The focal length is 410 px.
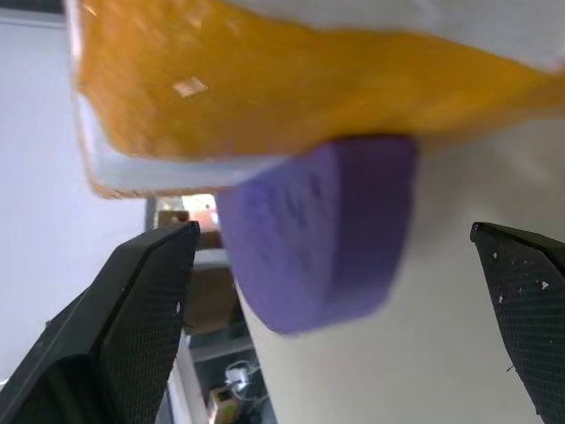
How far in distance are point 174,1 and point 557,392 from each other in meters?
0.09

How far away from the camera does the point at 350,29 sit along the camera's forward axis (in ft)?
0.18

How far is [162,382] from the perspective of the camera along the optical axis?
7.9cm

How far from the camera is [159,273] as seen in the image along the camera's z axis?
0.258 feet

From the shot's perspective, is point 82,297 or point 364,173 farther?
point 364,173

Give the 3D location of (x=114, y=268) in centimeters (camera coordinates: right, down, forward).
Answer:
(-2.9, 1.0, 7.2)

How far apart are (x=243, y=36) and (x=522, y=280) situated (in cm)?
6.9

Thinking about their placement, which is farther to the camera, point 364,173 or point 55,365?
point 364,173

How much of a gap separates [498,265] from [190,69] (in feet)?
0.24

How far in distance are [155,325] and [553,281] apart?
7.2 centimetres

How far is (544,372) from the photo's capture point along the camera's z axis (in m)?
0.07

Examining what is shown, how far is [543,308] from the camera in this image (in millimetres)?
71

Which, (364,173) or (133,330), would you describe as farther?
(364,173)

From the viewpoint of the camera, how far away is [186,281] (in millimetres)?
93

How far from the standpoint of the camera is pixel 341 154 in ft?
0.28

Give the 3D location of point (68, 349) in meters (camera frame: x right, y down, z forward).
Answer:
(-0.030, 0.020, 0.058)

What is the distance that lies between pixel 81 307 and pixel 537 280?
3.14 inches

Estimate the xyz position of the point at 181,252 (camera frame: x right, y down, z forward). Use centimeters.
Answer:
(-2.2, 0.9, 9.0)

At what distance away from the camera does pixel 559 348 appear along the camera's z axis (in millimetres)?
67

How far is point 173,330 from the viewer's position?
85 millimetres

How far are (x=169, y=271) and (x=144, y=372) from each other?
0.02 m
